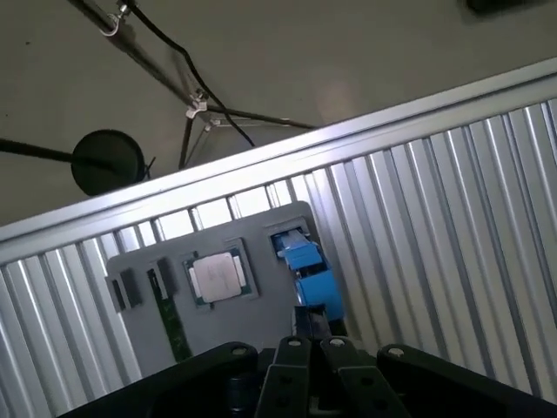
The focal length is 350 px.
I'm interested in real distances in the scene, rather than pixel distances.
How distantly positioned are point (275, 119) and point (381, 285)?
810 mm

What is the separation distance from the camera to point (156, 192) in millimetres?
342

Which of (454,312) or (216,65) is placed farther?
(216,65)

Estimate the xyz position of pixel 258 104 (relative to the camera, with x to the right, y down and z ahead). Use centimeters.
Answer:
(-6.4, -36.0, 113.8)

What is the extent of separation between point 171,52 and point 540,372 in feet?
4.03

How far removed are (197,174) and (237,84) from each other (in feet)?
2.92

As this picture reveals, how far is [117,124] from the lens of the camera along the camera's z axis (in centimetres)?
113.8

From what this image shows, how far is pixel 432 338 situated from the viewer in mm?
337

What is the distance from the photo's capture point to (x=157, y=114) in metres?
1.14

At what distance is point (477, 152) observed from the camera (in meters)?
0.34

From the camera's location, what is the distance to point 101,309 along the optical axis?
34.0cm

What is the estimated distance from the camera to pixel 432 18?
1139 millimetres

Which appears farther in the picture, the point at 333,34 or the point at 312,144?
the point at 333,34

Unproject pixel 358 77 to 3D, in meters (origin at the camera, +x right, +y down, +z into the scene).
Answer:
(0.266, -0.454, 1.141)

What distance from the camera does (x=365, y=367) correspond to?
0.292 ft

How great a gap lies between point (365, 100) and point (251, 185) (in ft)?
3.04

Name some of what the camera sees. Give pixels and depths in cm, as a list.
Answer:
- chip [218,277]: 32.1 cm
- disk [305,260]: 19.6 cm
